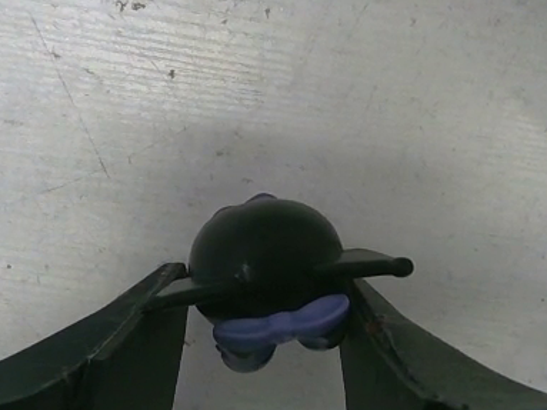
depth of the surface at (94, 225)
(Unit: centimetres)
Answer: 16.5 cm
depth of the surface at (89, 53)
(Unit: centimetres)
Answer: 15.9 cm
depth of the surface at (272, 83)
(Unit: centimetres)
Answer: 16.7 cm
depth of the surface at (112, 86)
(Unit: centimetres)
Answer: 16.1 cm
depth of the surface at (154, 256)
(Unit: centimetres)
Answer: 16.9 cm
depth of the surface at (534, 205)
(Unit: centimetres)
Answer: 18.3 cm
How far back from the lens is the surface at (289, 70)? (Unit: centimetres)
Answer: 16.7 cm
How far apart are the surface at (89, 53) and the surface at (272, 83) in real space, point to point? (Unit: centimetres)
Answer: 5.3 cm
